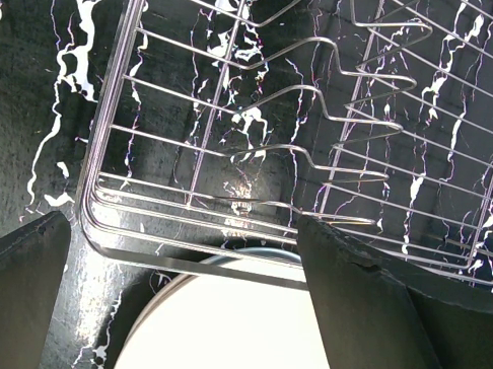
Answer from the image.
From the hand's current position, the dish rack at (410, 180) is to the right.
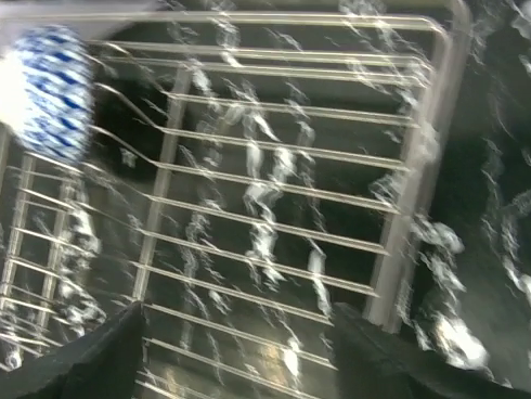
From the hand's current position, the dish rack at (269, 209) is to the right.
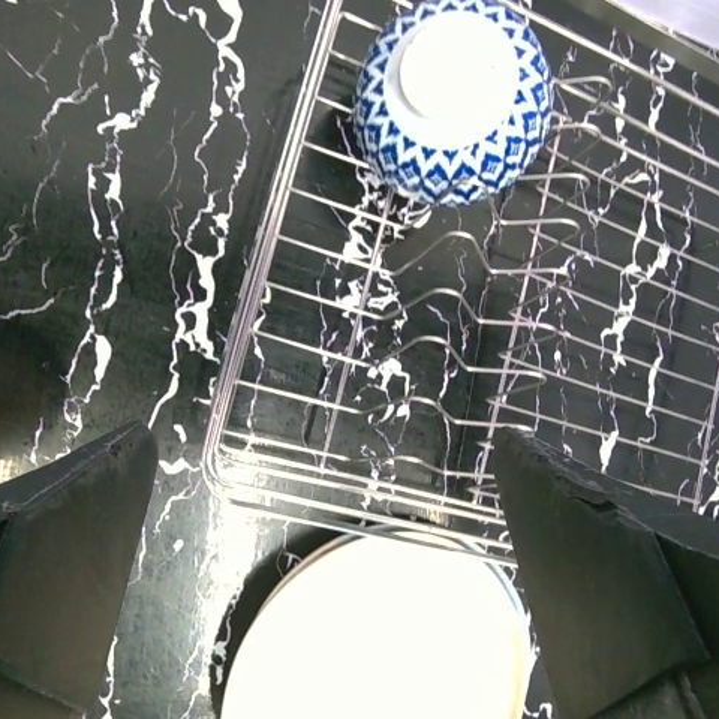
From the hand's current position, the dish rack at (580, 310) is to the right.
